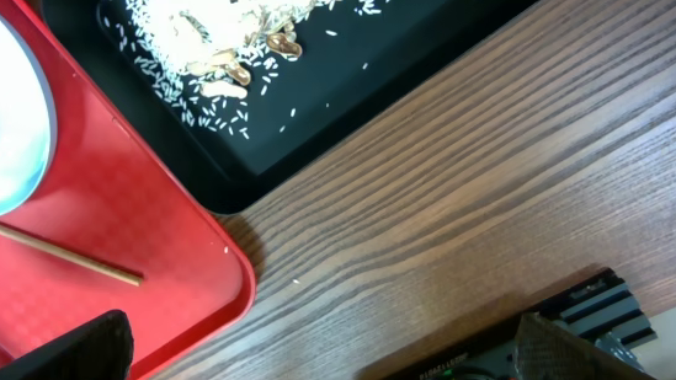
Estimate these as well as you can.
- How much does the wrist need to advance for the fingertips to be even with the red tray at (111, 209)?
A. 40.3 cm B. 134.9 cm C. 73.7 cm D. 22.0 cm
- D
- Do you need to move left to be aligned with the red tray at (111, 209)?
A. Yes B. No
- A
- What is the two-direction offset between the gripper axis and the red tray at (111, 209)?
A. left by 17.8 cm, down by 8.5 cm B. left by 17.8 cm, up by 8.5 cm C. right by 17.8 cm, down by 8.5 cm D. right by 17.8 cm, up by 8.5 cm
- A
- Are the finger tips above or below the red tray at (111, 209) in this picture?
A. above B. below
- B
